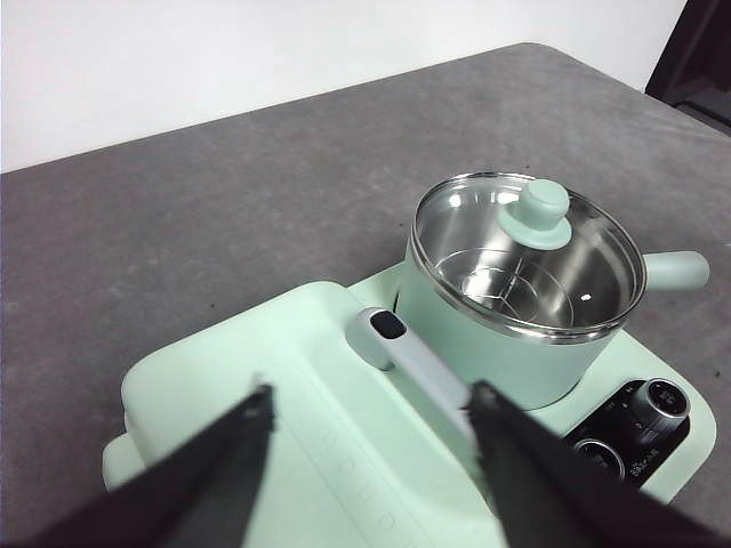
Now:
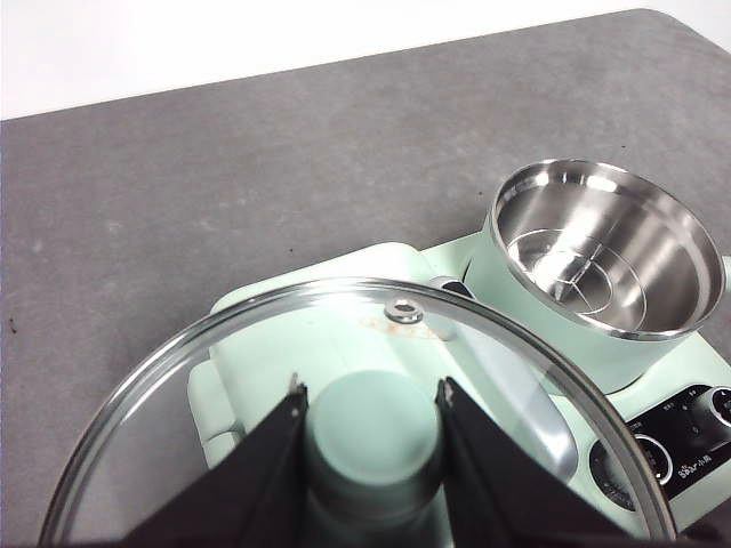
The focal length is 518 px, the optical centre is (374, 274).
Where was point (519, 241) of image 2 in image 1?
[443, 264]
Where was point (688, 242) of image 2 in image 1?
[600, 244]
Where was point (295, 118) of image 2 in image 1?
[204, 172]
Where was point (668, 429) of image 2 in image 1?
[613, 430]
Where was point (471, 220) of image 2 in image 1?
[394, 251]
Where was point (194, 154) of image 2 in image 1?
[97, 219]
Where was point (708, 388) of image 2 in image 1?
[643, 382]
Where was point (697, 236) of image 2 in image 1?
[607, 237]
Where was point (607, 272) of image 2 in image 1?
[531, 283]
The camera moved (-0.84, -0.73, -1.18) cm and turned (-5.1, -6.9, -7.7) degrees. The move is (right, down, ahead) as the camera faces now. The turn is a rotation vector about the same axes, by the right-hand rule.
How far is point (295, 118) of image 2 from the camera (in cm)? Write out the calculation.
Same point in image 1: (204, 172)
Lens distortion: small
With the camera's turn undone = (204, 172) rotated by (5.1, 6.9, 7.7) degrees = (286, 109)
Shift in x = 286 − 295 = -9 px, too small to triangulate
Depth ≈ 61.9 cm
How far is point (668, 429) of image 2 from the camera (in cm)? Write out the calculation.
Same point in image 1: (613, 430)
Lens distortion: small
With the camera's turn undone = (613, 430) rotated by (5.1, 6.9, 7.7) degrees = (664, 425)
Shift in x = 664 − 668 = -4 px, too small to triangulate
Depth ≈ 35.8 cm
